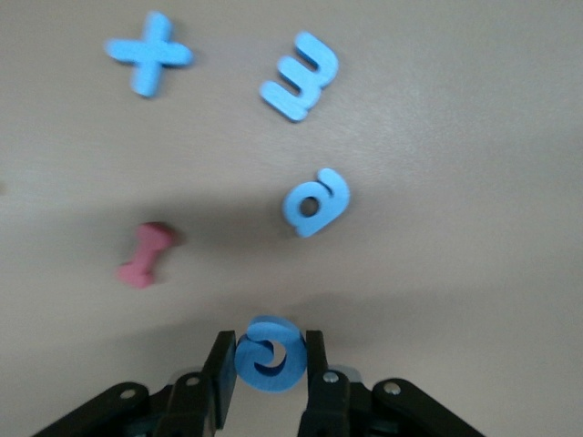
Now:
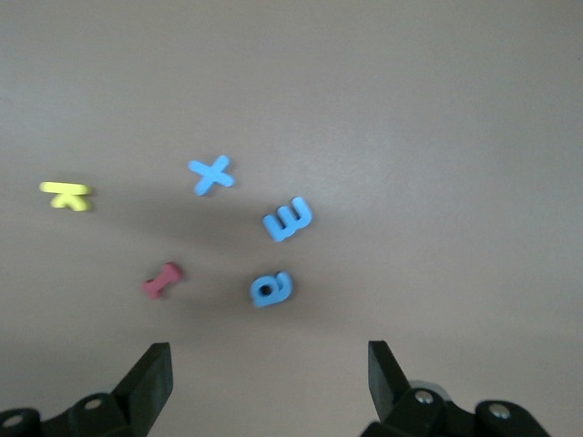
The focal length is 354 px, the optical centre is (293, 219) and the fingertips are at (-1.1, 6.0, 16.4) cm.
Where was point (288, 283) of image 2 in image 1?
[340, 182]
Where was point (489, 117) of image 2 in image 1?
out of view
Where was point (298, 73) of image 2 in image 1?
out of view
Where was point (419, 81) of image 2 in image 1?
out of view
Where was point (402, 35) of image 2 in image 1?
out of view
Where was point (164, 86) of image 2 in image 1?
out of view
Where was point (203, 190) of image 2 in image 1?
[150, 86]
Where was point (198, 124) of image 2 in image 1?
out of view
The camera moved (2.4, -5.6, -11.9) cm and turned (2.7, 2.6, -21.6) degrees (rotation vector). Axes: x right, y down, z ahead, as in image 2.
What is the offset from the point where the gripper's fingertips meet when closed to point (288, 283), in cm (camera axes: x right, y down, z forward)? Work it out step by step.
Match in image 1: (340, 182)
Lens distortion: small
Without the rotation = (340, 182) rotated by (-2.7, -2.6, 21.6) degrees = (331, 215)
Parallax in y = 215 - 283 = -68 px
Pixels from centre = 215 - 219 = -4 px
Depth = (focal length * move down - pixels from centre * move ahead) / parallax = (354 * (-5.6) - (-4) * (-11.9)) / (-68) = (-1982.4 - 47.6) / (-68) = -2030 / (-68) = 29.9 cm
Right of the camera = (x - centre x) * depth / focal length = (288 - 293) * 29.9 / 354 = -0.4 cm
Down from the camera = (y - centre y) * depth / focal length = (283 - 219) * 29.9 / 354 = 5.4 cm
From the fingertips = (right, down, depth) - fingertips = (-0.4, 5.4, 29.9) - (-1.1, 6.0, 16.4) = (0.7, -0.6, 13.5) cm
Is that point where the fingertips would close? no
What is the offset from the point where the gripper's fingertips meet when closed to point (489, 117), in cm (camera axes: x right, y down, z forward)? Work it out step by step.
Match in image 1: out of view, so can't triangulate
Depth: about 29.0 cm
Right of the camera: about 16.3 cm
Down from the camera: about -8.5 cm
From the fingertips = (right, down, depth) - fingertips = (16.3, -8.5, 29.0) - (-1.1, 6.0, 16.4) = (17.4, -14.5, 12.6) cm
Is that point where the fingertips would close? no
